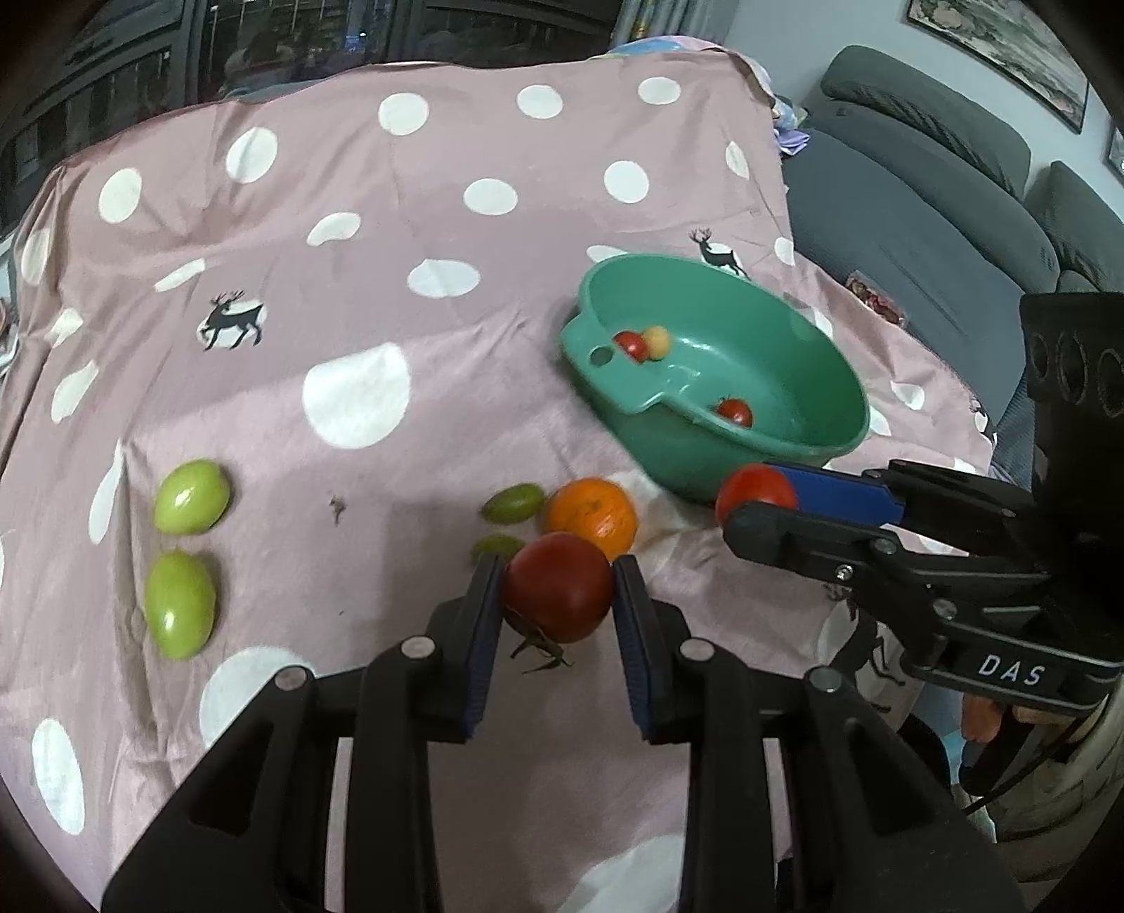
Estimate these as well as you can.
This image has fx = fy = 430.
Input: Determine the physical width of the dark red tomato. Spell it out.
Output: three centimetres
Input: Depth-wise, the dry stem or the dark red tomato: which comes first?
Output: the dark red tomato
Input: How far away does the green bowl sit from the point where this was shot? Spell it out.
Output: twenty-two centimetres
